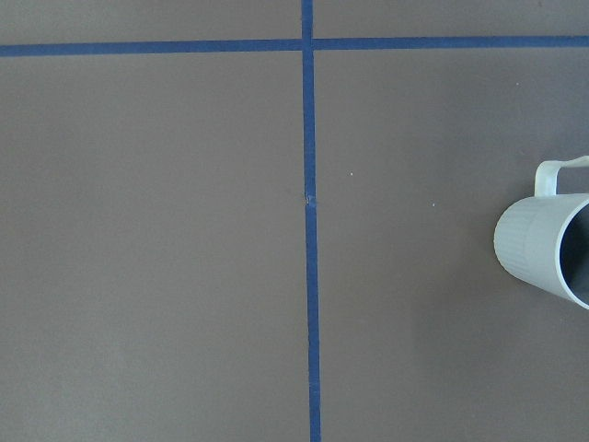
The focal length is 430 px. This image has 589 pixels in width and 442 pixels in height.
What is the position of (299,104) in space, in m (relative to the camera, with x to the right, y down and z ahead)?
(0.004, -0.104, 0.375)

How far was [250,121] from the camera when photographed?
0.375 metres

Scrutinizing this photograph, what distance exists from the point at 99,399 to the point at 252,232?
206mm

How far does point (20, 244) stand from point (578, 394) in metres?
0.524

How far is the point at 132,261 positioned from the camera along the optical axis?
1.249ft

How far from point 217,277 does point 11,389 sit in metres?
0.214

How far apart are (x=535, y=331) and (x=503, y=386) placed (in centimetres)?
5.7

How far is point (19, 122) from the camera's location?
0.372 metres

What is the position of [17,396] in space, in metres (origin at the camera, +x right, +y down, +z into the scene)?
(-0.251, 0.157, 0.386)

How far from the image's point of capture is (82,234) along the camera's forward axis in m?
0.379

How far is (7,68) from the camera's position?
0.370m

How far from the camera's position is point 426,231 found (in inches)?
15.07

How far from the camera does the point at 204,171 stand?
377 mm

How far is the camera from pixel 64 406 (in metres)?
0.387

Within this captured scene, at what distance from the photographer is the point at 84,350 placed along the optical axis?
0.384 m

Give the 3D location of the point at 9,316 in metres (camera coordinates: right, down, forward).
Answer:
(-0.255, 0.083, 0.382)

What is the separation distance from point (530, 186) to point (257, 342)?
11.09 inches

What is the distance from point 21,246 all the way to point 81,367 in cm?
12.1
